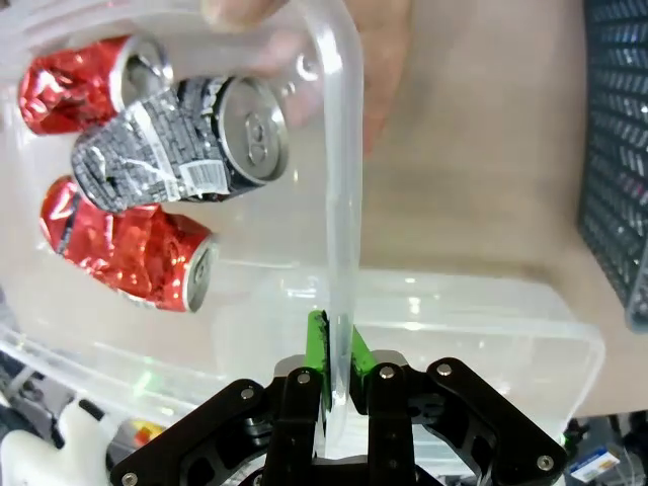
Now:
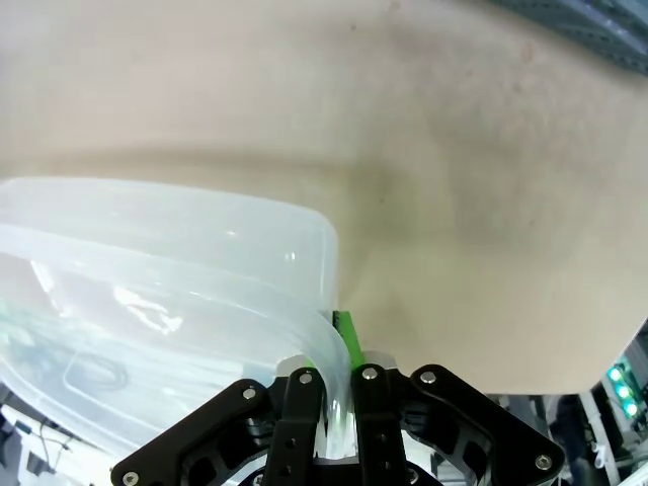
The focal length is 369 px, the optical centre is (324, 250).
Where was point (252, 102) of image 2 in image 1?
[506, 275]
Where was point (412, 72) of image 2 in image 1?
[587, 254]
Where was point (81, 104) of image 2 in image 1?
[379, 270]
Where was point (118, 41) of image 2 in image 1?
[419, 233]
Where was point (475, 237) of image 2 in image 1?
[605, 328]
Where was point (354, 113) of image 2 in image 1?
[558, 277]
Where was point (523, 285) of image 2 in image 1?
[626, 348]
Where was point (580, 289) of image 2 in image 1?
out of view
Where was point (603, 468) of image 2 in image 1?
out of view
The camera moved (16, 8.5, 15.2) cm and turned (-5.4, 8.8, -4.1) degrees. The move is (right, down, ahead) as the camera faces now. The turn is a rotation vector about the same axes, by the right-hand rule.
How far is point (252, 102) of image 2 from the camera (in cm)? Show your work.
Match in image 1: (506, 275)
Lens distortion: too large to triangulate
Estimated depth: about 19.2 cm
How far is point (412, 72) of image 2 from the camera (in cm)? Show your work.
Match in image 1: (587, 254)
Lens distortion: too large to triangulate
Estimated depth: about 17.6 cm
